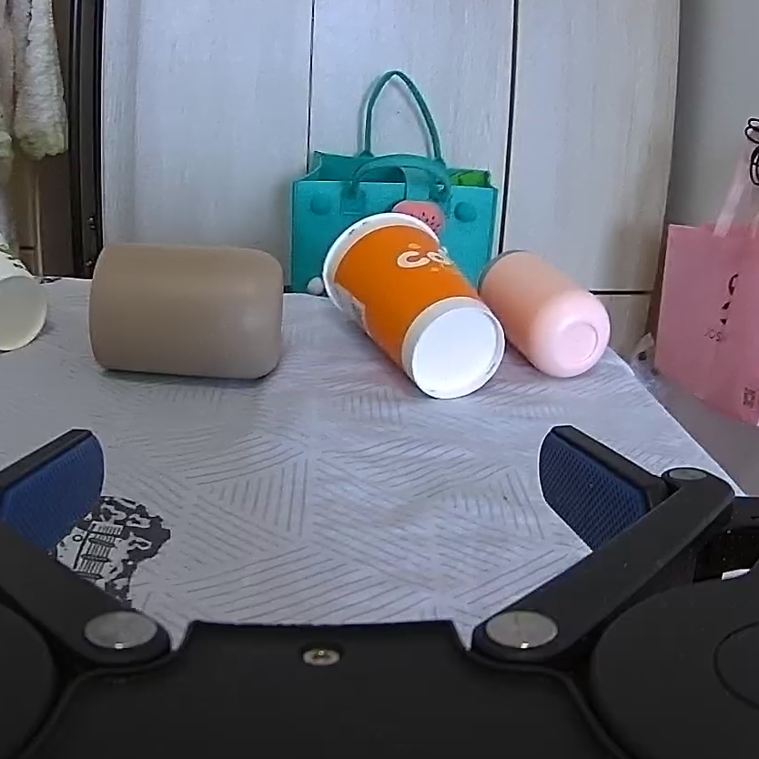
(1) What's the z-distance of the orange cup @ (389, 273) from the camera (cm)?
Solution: Approx. 41.4 cm
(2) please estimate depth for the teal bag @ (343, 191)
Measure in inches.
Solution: Approx. 36.7 in
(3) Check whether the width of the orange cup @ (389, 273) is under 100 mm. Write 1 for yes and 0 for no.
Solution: 1
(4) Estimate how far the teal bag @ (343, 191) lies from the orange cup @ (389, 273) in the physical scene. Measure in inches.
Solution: Approx. 20.9 in
